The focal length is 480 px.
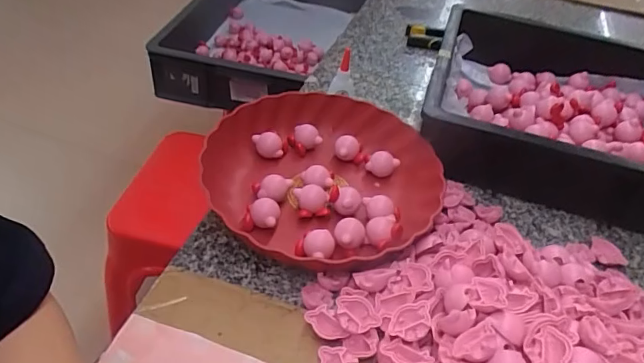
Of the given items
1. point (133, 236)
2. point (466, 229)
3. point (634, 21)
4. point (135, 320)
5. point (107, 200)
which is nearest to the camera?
point (135, 320)

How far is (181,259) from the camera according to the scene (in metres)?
0.44

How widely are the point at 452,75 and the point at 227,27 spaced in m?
0.69

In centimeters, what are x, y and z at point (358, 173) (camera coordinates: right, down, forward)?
(4.1, -0.9, 54.8)

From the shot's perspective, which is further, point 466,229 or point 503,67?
point 503,67

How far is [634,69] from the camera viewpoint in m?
0.66

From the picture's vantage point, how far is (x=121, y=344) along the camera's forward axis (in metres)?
0.37

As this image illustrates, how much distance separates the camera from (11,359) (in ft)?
0.98

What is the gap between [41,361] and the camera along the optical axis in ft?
1.01

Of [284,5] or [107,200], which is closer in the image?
[284,5]

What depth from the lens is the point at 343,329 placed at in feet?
1.28

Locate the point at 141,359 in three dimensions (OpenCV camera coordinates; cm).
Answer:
(-13.6, 13.5, 36.8)

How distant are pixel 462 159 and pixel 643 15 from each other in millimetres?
694

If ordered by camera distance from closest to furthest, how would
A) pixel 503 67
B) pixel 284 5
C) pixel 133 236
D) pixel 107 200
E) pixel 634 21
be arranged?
pixel 503 67 → pixel 133 236 → pixel 634 21 → pixel 284 5 → pixel 107 200

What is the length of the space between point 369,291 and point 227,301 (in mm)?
121

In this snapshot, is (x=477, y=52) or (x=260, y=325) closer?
(x=260, y=325)

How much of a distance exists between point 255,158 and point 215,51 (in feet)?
2.17

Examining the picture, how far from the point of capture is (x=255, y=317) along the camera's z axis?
1.321ft

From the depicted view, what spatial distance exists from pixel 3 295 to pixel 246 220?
208 millimetres

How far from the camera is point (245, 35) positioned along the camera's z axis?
42.72 inches

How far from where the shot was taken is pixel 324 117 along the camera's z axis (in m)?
0.57

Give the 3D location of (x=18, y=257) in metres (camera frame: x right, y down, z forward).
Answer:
(-0.207, 0.051, 0.331)

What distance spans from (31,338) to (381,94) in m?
0.49
